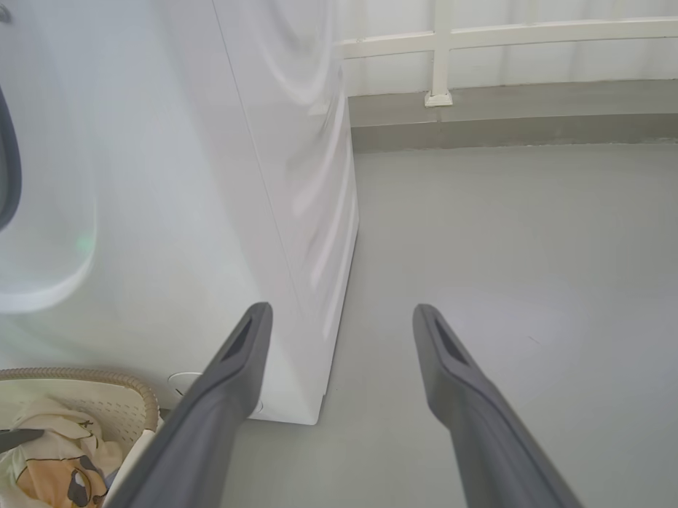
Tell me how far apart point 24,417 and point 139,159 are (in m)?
0.41

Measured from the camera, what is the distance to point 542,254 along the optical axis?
615 millimetres

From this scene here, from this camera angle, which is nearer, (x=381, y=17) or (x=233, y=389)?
(x=233, y=389)

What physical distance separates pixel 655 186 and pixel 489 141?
35.4 cm

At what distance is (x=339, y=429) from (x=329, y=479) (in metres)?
0.06

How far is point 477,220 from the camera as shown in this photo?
2.331 feet

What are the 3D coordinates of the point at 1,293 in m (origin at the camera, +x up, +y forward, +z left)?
(-0.041, 0.351, 0.351)

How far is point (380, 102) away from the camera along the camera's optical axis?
1046 mm

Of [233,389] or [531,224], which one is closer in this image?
[233,389]

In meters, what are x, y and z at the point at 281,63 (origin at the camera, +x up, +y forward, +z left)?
(0.153, 0.298, 0.047)

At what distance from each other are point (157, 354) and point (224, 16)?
307 mm

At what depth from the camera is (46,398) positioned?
1.338ft

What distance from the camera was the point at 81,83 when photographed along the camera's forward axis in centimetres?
18.7

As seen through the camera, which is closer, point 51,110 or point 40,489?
point 51,110

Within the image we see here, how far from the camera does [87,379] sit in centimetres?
38.0

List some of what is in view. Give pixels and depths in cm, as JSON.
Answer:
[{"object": "white washing machine", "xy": [172, 175], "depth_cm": 21.2}]

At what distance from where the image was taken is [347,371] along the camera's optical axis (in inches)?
19.18

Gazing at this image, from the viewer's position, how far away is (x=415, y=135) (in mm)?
936
